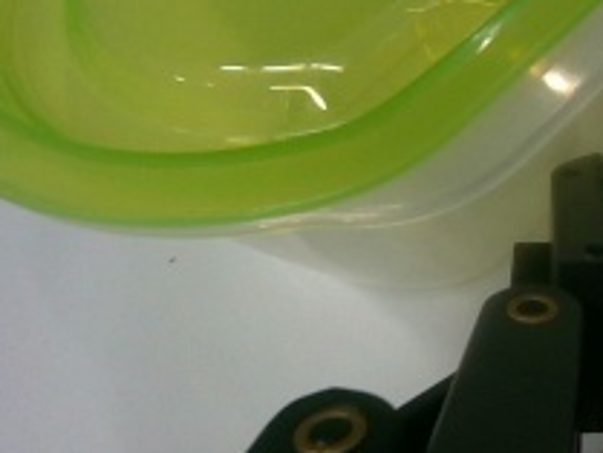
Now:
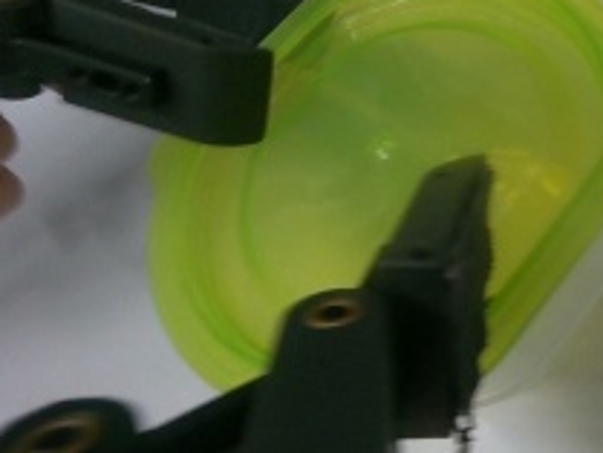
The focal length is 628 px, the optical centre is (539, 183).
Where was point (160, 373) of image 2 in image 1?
out of view
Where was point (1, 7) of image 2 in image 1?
moved
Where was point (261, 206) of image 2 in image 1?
out of view
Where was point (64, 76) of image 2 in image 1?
moved
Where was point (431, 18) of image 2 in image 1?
out of view
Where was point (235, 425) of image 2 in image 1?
on the gripper
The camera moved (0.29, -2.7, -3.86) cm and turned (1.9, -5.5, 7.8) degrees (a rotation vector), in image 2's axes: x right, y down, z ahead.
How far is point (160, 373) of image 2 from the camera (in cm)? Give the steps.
Same point in image 1: out of view, so can't triangulate
Estimated depth ≈ 19.2 cm
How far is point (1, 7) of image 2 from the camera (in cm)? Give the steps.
Same point in image 1: it moved, so can't triangulate
Estimated depth ≈ 10.9 cm
